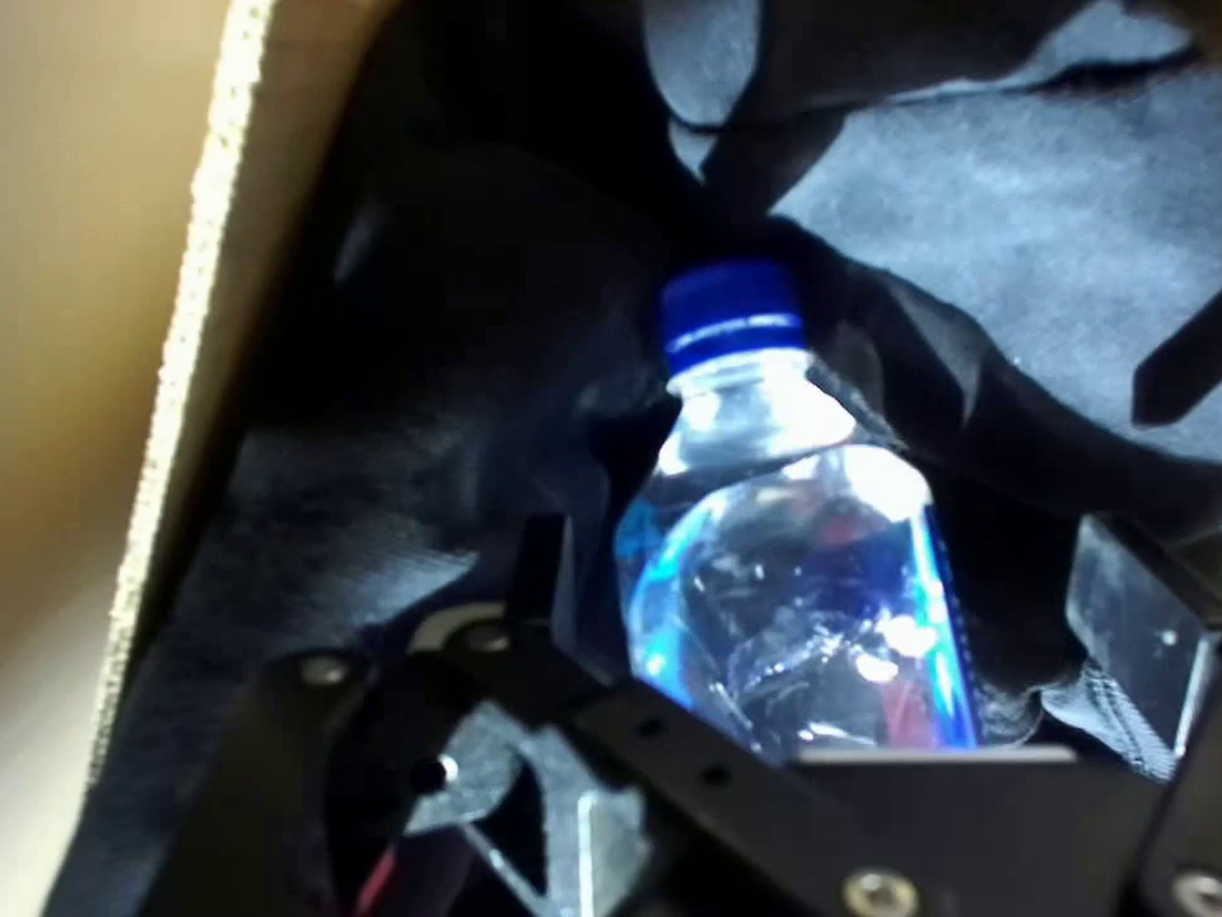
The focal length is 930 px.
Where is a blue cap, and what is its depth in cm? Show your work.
Location: (730, 310)
Edge pixels: (657, 329), (800, 298)
Apparent size = √((800 - 657)² + (329 - 298)²) = 146 px
True size ≈ 2.7 cm
Distance from the camera = focal length × true size / apparent size = 930 × 2.7 / 146 = 17.2 cm
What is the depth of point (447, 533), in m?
0.163
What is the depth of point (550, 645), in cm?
11.5
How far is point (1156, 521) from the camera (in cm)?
17.2
